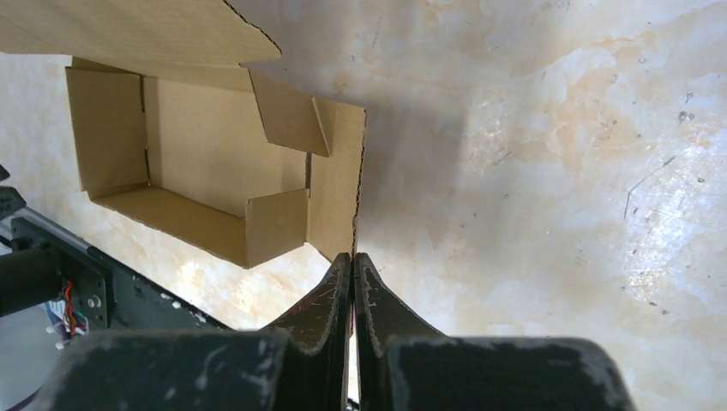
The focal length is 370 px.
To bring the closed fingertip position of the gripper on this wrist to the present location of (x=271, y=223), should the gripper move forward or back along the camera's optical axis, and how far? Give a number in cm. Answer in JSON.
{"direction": "forward", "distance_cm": 5.7}

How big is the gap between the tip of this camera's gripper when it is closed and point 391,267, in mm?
78

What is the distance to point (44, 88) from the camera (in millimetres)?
371

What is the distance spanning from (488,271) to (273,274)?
154 millimetres

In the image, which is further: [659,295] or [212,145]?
[212,145]

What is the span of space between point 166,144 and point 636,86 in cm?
30.3

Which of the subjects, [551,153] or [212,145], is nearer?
[551,153]

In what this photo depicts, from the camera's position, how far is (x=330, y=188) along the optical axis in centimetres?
20.3

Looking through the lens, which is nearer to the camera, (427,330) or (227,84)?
(427,330)

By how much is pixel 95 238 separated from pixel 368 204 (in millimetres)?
332

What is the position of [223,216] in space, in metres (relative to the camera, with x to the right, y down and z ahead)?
(-0.102, 0.006, 0.268)

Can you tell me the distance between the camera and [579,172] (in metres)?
0.166

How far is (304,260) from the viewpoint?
0.254m

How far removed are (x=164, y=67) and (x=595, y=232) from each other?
25.6cm

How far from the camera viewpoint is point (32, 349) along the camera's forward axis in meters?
0.491

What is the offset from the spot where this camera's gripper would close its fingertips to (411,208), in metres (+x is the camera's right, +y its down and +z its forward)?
(0.031, -0.020, 0.060)

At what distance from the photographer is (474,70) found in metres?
0.178

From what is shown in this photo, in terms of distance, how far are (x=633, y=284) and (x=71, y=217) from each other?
0.504 metres

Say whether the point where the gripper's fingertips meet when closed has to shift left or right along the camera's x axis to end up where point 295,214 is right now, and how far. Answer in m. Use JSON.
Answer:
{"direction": "left", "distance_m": 0.036}

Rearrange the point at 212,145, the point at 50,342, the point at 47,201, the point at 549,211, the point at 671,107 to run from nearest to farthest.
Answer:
the point at 671,107
the point at 549,211
the point at 212,145
the point at 47,201
the point at 50,342

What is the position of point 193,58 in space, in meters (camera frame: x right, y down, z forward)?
(-0.086, -0.076, 0.186)

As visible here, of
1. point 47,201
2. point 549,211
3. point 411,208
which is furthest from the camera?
point 47,201

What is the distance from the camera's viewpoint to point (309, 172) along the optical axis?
0.220m

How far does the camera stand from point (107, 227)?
1.215 feet

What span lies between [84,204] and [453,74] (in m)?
0.397

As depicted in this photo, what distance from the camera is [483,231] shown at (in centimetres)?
19.3

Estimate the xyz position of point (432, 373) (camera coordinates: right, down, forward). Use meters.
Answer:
(0.006, 0.014, 0.031)
